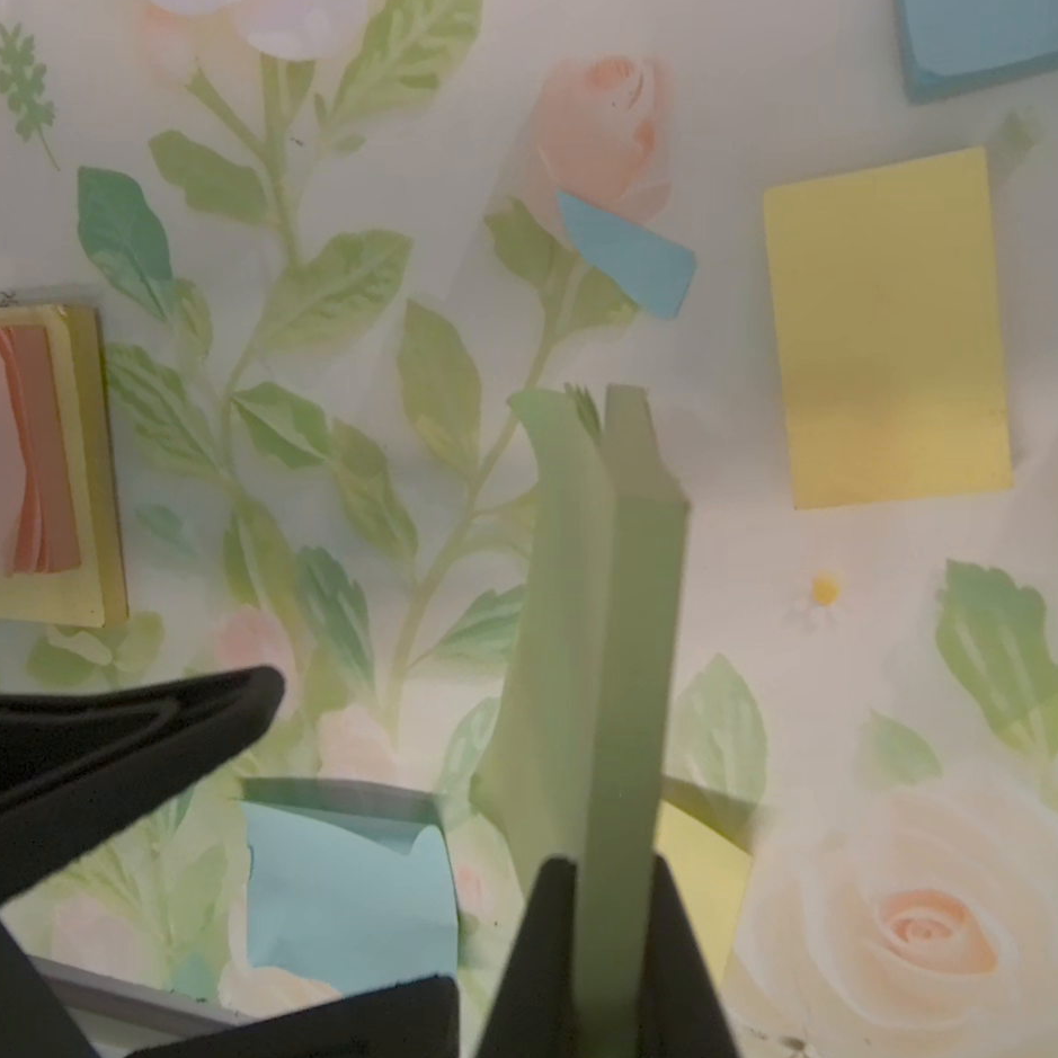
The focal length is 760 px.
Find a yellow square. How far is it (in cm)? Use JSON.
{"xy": [879, 239], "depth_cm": 18.8}
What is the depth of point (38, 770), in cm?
11.5
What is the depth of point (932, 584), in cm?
20.4
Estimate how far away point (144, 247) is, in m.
0.253
